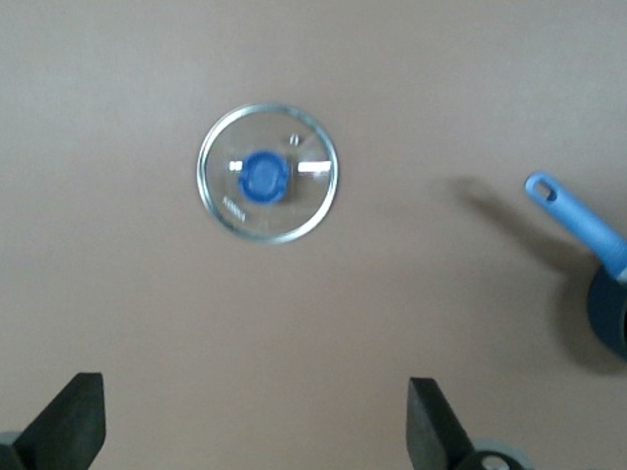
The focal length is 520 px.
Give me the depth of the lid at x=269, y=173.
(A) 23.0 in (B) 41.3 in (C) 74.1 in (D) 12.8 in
(A)
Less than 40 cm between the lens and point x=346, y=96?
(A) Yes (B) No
(B)
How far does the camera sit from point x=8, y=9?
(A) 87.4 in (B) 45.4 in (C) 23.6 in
(C)
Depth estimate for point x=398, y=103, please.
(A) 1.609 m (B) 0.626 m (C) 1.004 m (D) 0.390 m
(B)
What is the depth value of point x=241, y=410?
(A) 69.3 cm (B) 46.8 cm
(A)
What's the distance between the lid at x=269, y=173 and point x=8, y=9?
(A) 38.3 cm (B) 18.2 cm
(A)
